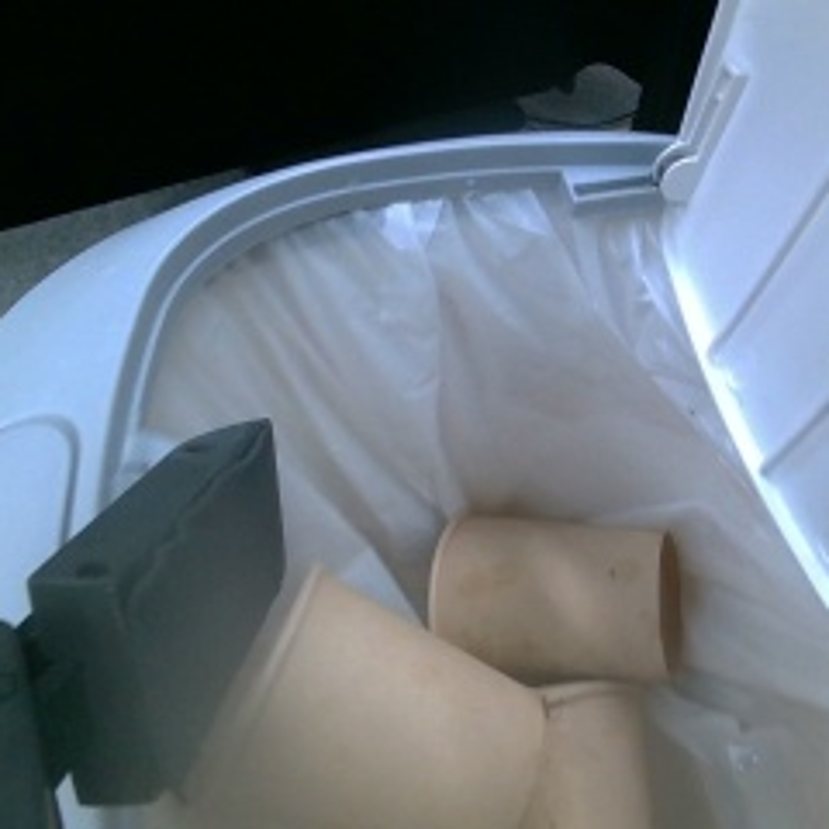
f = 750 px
> Which side should I shove the paper cup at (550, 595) from, right or left, so it slides out of the frame across the more distant side edge?
right
> If x were measured leftward from the right edge, which of the paper cup and the image centre would have the higher x, the object or the centre?
the centre
